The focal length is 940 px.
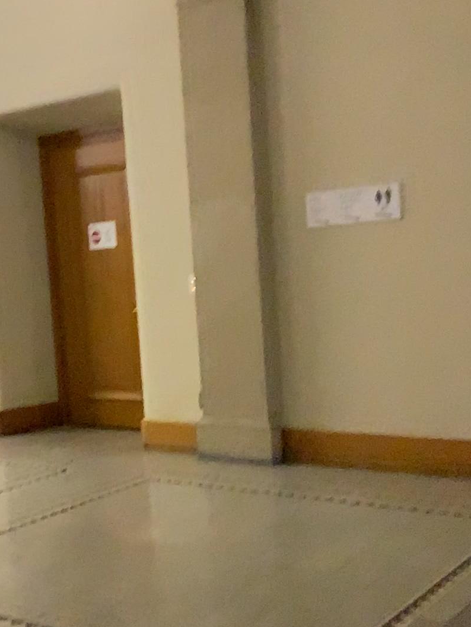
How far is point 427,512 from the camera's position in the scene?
16.3 feet

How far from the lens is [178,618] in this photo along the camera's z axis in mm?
3550

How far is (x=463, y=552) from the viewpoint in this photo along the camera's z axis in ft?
13.7

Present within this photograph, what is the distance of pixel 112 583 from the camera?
394 cm
